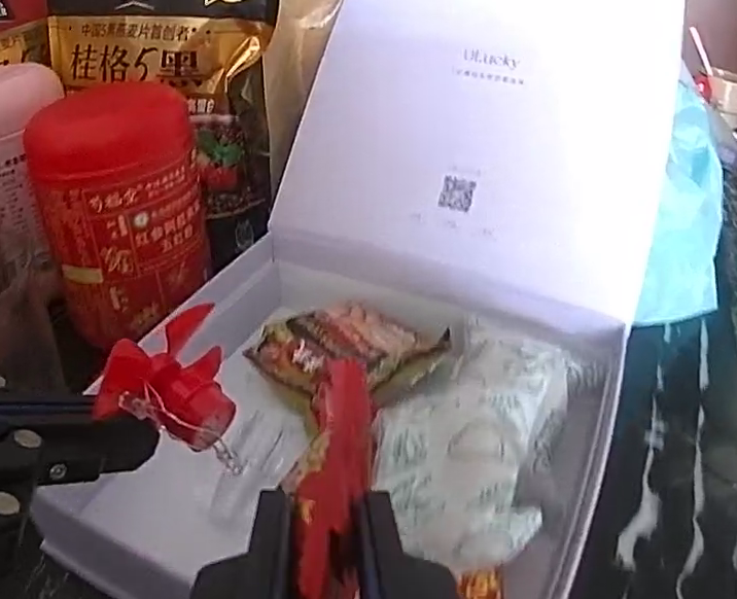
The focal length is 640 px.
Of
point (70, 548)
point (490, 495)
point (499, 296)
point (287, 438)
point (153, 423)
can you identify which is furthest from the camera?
point (499, 296)

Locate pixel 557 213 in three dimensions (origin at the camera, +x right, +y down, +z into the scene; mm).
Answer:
(104, -48, 335)

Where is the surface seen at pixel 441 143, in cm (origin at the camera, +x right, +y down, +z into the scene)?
(4.3, -9.1, 35.9)

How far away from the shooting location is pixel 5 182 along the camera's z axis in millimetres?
355

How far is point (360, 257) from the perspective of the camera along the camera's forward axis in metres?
0.371

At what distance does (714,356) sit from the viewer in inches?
15.18

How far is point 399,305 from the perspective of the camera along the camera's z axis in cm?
37.3

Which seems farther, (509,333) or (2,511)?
(509,333)

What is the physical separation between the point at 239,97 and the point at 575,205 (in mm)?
220

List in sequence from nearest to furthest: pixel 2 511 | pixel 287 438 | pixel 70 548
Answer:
pixel 2 511 < pixel 70 548 < pixel 287 438

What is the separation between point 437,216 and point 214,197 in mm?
162

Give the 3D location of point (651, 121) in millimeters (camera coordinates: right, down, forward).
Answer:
(160, -101, 323)

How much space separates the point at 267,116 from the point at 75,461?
0.304 m

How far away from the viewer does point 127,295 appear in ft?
1.149

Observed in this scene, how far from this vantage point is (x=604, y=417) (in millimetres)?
276

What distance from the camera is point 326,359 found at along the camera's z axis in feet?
1.055

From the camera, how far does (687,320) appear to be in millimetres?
420

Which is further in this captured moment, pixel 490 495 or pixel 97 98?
pixel 97 98

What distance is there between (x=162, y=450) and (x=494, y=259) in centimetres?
20.5

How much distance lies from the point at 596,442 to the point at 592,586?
6.7 centimetres

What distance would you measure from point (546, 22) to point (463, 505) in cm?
28.6

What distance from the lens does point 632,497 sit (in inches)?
11.56

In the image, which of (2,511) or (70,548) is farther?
(70,548)
